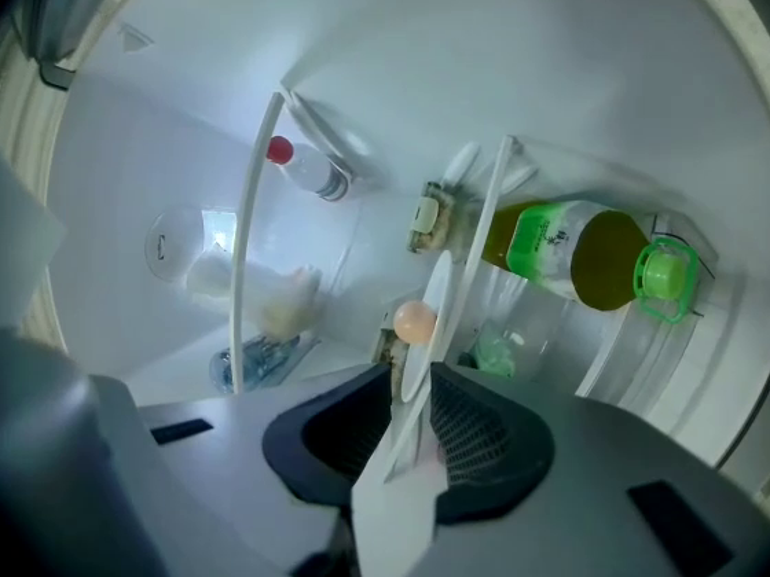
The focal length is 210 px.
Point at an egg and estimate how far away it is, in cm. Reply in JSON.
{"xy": [414, 323], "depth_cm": 18.5}
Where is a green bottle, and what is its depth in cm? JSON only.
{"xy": [572, 258], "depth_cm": 13.8}
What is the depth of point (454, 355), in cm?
43.0
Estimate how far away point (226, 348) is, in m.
0.23
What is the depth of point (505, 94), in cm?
9.8
